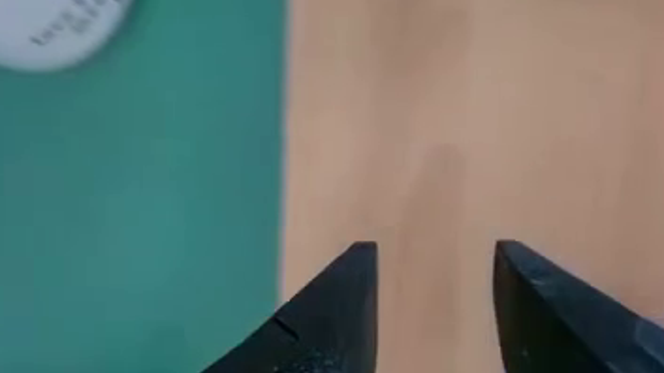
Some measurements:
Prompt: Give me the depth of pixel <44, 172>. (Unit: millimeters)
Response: Somewhere near 319 millimetres.

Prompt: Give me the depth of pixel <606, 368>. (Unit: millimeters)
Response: Somewhere near 64 millimetres.

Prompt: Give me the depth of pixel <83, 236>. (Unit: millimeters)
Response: Somewhere near 316 millimetres.

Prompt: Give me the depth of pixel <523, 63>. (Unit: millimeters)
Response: Somewhere near 227 millimetres.

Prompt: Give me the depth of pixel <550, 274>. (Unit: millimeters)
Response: Somewhere near 90 millimetres.

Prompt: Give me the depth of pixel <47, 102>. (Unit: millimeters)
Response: Somewhere near 318 millimetres.

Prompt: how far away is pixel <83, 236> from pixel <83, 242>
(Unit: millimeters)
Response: It comes to 3 millimetres.

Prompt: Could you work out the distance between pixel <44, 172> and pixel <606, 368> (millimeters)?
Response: ~309 millimetres

